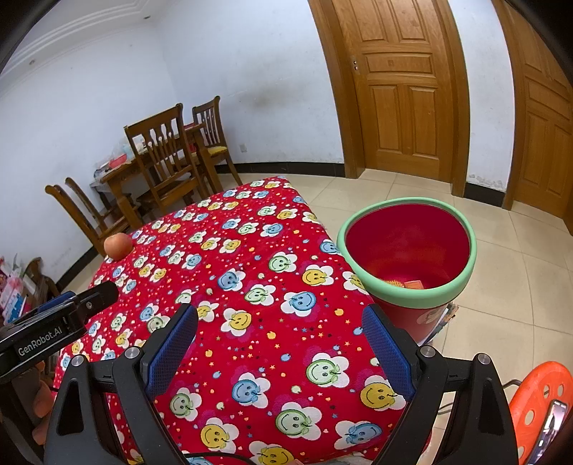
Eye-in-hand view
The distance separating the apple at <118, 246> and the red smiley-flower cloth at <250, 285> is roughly 15.3 inches.
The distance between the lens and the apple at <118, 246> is 16.9 inches.
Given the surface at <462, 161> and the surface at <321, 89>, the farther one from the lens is the surface at <321, 89>.
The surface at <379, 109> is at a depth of 54.1 inches.
